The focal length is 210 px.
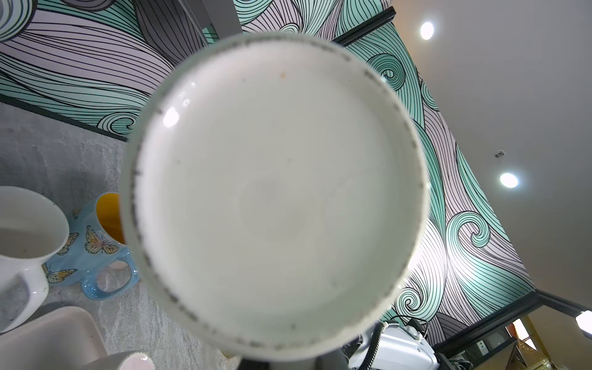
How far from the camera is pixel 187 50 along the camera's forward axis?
48.1 cm

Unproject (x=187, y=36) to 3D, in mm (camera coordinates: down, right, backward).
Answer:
(-313, -227, -450)

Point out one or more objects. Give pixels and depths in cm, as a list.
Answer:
- blue butterfly mug (96,244): 26.5 cm

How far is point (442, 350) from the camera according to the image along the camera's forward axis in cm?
68.8

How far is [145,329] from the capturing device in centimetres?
37.6

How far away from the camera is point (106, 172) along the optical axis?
18.33 inches

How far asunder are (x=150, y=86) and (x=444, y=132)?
921mm

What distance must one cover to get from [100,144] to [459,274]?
1122 millimetres

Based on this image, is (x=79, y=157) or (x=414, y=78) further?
(x=414, y=78)

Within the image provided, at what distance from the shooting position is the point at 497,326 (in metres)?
0.686

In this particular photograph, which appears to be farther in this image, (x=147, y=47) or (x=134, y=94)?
(x=134, y=94)

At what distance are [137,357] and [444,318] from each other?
879mm

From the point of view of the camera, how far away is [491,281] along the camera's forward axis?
2.350 ft

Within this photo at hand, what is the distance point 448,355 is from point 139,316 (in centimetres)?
90.5

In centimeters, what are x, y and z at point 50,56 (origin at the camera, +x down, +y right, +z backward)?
(-21.7, -41.7, -35.9)

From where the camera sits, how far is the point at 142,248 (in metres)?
0.056

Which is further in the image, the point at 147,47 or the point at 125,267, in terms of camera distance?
the point at 147,47

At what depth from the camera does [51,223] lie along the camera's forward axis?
0.250 m
